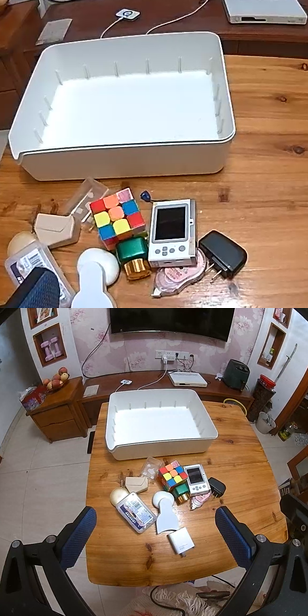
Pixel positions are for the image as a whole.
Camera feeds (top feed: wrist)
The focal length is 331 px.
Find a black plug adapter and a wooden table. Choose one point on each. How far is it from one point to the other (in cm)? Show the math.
Black plug adapter: pixel (222, 252), depth ~ 37.9 cm
Wooden table: pixel (300, 224), depth ~ 42.3 cm
Difference across the image ~ 11.0 cm
Depth difference = 42.3 - 37.9 = 4.4 cm
Total distance = sqrt(difference across the image**2 + depth difference**2) = sqrt(11.0**2 + 4.4**2) = 11.8 cm
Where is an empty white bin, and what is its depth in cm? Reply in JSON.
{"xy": [118, 165], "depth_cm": 42.8}
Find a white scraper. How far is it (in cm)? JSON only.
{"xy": [95, 296], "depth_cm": 34.1}
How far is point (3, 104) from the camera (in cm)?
121.7
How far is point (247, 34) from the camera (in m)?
1.14
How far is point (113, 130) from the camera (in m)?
0.51
